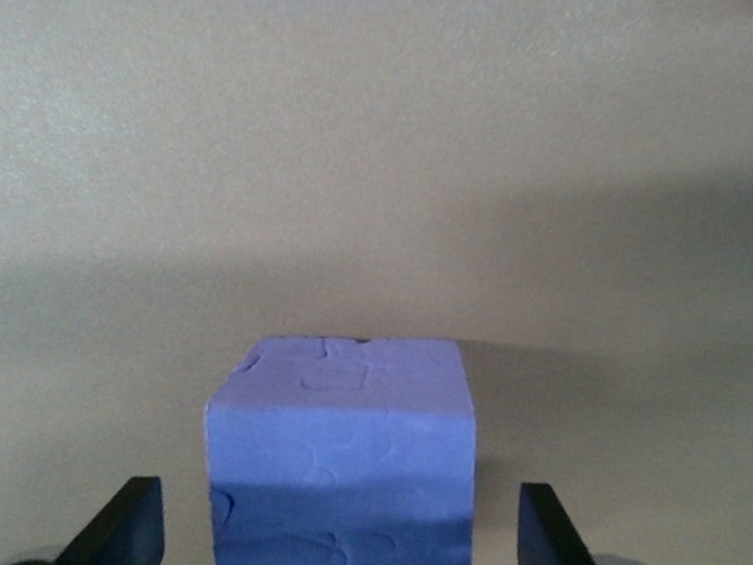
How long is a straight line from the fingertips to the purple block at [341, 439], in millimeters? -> Close to 46 millimetres.
